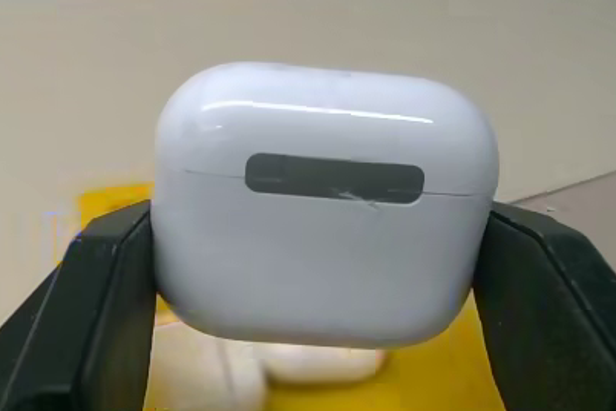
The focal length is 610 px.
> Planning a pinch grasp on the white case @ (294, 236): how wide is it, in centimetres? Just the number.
4.8
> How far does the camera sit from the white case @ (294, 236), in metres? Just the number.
0.084
